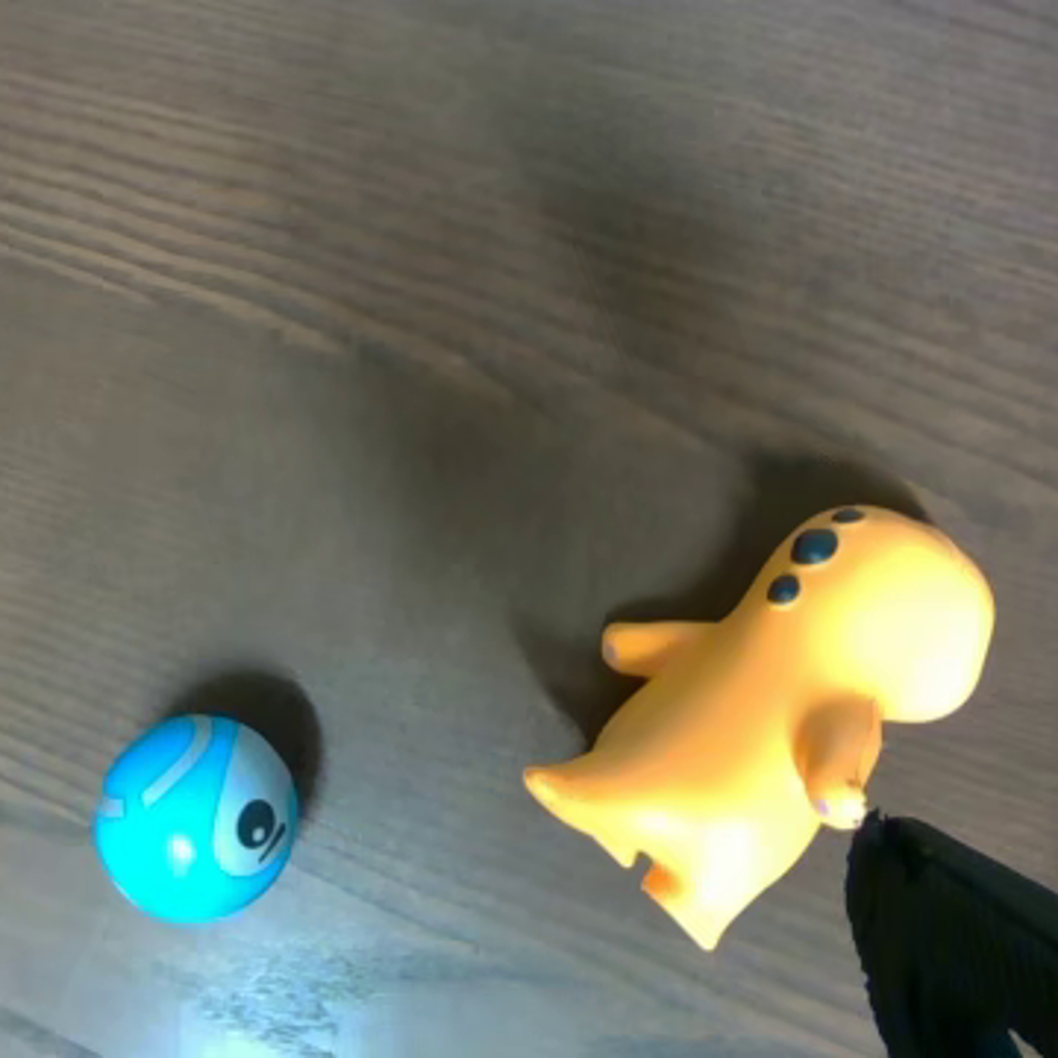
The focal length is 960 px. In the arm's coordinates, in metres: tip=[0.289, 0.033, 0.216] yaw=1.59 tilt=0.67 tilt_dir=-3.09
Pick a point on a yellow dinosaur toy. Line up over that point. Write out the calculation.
Yellow dinosaur toy: pixel (727, 762)
Spot straight below the gripper: (400, 779)
Gap right in the image ≈ 0.089 m
Gap up in the image ≈ 0.007 m
Image right, in the arm's axes = (cos(yaw), sin(yaw)) = (cos(1.59), sin(1.59)) = (-0.019, 1.000)
Image up, in the arm's axes = (-sin(yaw), cos(yaw)) = (-1.000, -0.019)
Move = gap right × image right + gap up × image up = 0.089 × (-0.019, 1.000) + 0.007 × (-1.000, -0.019) = (-0.009, 0.089) m
Goal = tip + move = (0.289, 0.033) + (-0.009, 0.089) = (0.280, 0.122) m
Distance to move = √((-0.009)² + 0.089²) = 0.089 m
Lined up before moving (within 0.02 m)? 0.089 ≥ 0.02, so no
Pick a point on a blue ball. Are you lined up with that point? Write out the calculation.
Blue ball: pixel (198, 809)
Spot straight below the gripper: (400, 779)
Gap right in the image ≈ -0.054 m
Gap up in the image ≈ -0.007 m
Image right, in the arm's axes = (cos(yaw), sin(yaw)) = (cos(1.59), sin(1.59)) = (-0.019, 1.000)
Image up, in the arm's axes = (-sin(yaw), cos(yaw)) = (-1.000, -0.019)
Move = gap right × image right + gap up × image up = -0.054 × (-0.019, 1.000) + (-0.007) × (-1.000, -0.019) = (0.008, -0.054) m
Goal = tip + move = (0.289, 0.033) + (0.008, -0.054) = (0.297, -0.021) m
Distance to move = √(0.008² + (-0.054)²) = 0.055 m
Lined up (within 0.02 m)? 0.055 ≥ 0.02, so no
